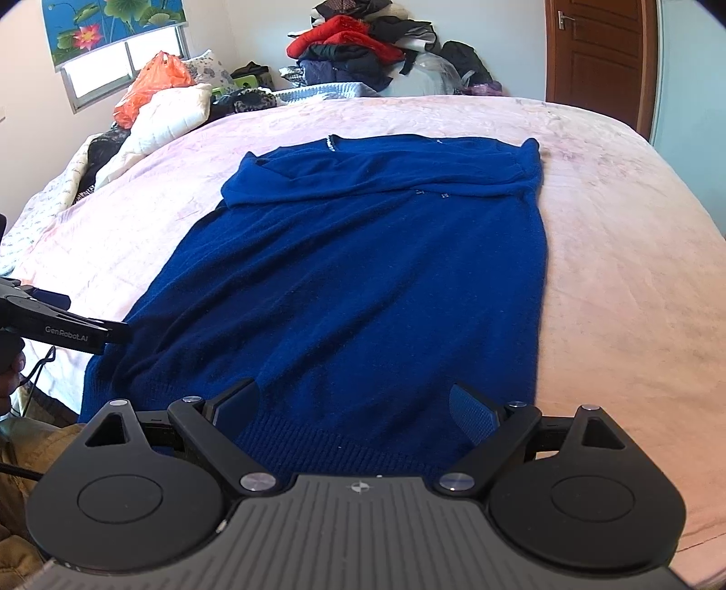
Operator: Range to the pink bedspread at pixel column 613, row 272?
Robot: Its depth is about 9.6 in.
Operator: Check if the orange bag at pixel column 150, row 86 is closer to camera than the dark blue sweater at pixel column 372, row 272.
Robot: no
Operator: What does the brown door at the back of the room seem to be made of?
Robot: Probably wood
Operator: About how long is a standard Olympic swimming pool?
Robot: 50 metres
Operator: Pixel column 201, row 113 — depth?
Robot: 33.8 in or so.
Operator: Can you tell how far the spot at pixel column 159, row 123 is from the camera?
Robot: 33.0 in, roughly.
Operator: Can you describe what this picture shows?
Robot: A blue knitted garment is spread out on a bed in front of a dark gripper, with piles of clothes, a window and a brown door in the background.
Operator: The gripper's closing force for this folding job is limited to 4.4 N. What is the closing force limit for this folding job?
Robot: The closing force limit is 4.4 N.
